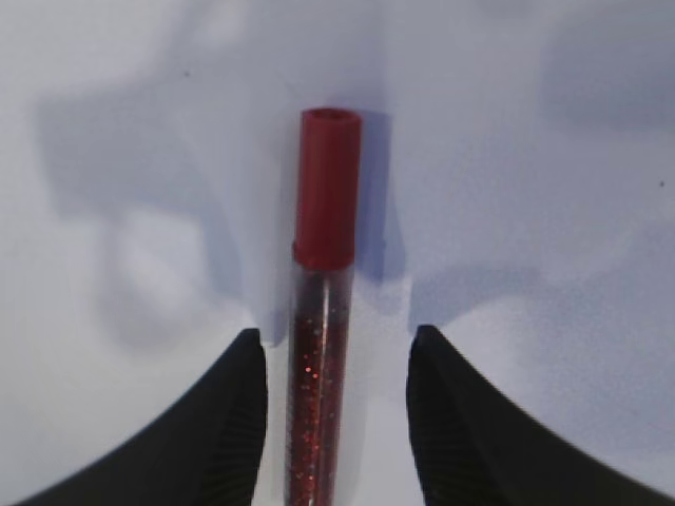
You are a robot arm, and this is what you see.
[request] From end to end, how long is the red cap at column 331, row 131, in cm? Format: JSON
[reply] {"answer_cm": 3.4}
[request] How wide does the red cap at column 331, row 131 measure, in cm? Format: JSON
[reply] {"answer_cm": 1.2}
